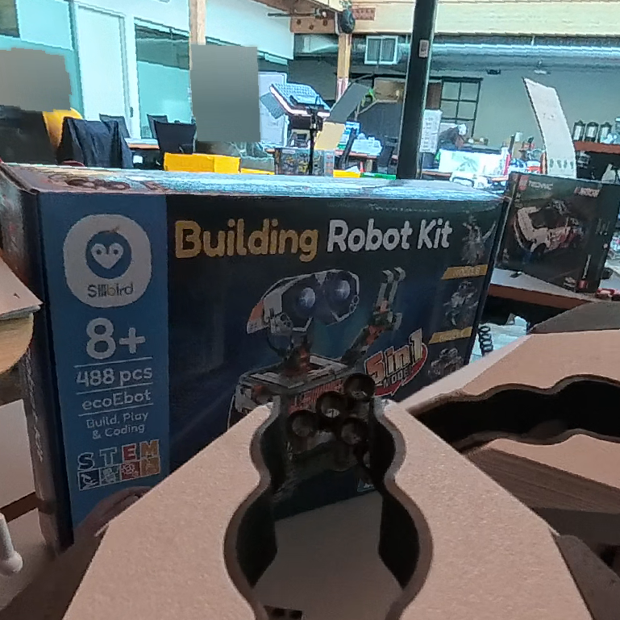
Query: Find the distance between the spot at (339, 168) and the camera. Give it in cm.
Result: 444.9 cm
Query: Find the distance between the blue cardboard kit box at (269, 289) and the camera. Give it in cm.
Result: 39.0 cm
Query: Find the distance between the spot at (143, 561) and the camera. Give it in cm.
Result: 8.5 cm
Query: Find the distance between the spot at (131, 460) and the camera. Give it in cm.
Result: 36.9 cm
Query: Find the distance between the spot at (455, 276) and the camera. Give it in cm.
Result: 47.9 cm
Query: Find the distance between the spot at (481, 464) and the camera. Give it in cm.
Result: 14.3 cm
